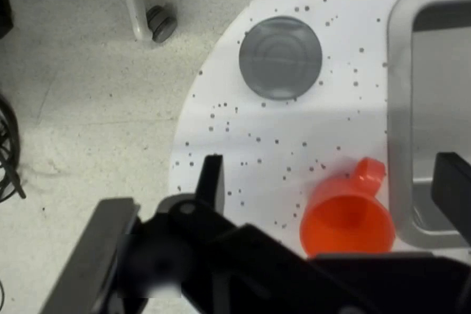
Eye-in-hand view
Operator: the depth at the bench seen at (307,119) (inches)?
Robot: 10.5 inches
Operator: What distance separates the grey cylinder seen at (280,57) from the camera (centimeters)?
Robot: 25.3 centimeters
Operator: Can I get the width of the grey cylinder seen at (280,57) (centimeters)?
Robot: 5.4 centimeters
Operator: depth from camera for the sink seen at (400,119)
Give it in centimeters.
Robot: 25.4 centimeters
